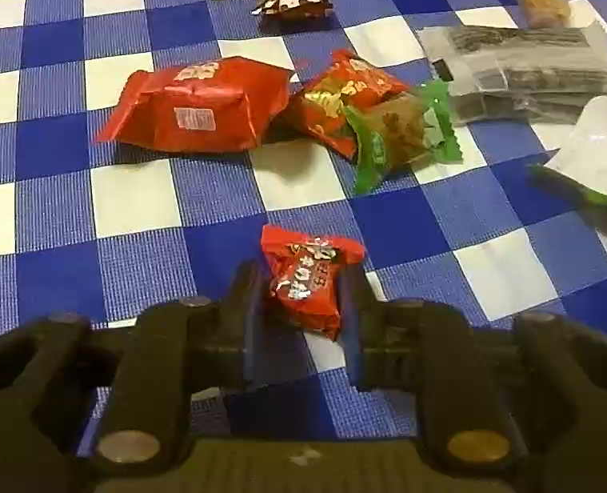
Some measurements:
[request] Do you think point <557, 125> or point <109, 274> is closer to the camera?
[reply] point <109, 274>
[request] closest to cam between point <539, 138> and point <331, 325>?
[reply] point <331, 325>
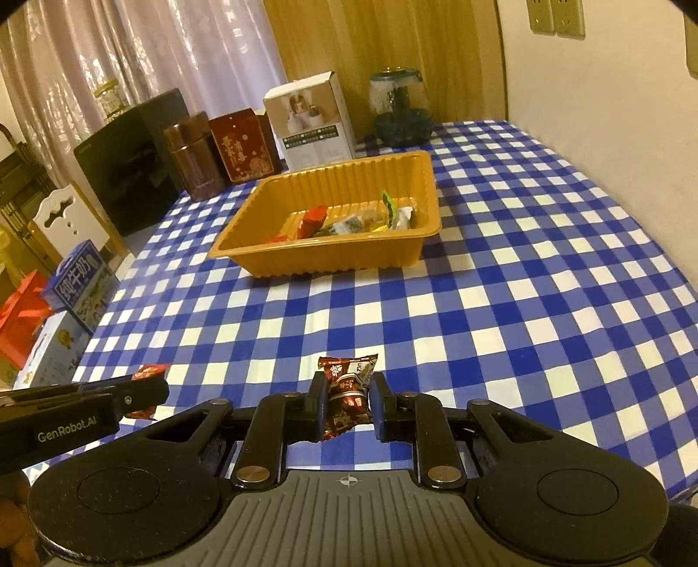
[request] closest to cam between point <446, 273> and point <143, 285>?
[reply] point <446, 273>
